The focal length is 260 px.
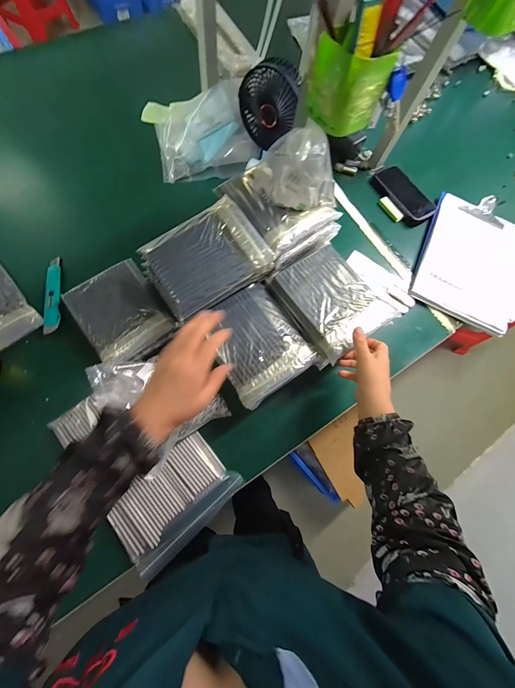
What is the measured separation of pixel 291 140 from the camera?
36.7 centimetres

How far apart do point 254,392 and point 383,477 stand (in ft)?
0.675

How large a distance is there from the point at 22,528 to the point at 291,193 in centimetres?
51.9

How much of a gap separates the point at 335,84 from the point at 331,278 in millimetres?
252

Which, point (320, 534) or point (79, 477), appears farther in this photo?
point (320, 534)

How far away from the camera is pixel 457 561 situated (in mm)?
261

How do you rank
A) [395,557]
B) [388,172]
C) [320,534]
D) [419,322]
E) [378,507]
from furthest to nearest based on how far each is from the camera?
1. [320,534]
2. [388,172]
3. [419,322]
4. [378,507]
5. [395,557]

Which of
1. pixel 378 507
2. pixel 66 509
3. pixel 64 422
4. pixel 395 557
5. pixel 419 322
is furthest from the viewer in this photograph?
pixel 419 322

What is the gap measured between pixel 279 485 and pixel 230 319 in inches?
36.14

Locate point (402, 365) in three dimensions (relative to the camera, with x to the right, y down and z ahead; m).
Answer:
(0.311, 0.047, 0.562)

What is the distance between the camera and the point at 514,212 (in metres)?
0.716

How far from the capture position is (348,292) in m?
0.451

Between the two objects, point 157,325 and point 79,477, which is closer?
point 79,477

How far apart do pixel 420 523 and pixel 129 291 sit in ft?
1.836

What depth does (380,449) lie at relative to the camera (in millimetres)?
338

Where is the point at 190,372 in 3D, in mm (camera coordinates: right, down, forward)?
(-75, 32, 291)

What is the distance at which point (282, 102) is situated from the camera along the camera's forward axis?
53.2cm

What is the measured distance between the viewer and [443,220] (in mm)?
663

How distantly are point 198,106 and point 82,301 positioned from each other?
0.525m

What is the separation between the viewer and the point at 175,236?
0.438 m

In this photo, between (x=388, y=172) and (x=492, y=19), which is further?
(x=388, y=172)

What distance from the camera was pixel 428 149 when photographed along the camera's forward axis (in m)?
0.771

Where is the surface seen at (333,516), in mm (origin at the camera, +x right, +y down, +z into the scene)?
(298, 680, 1031)
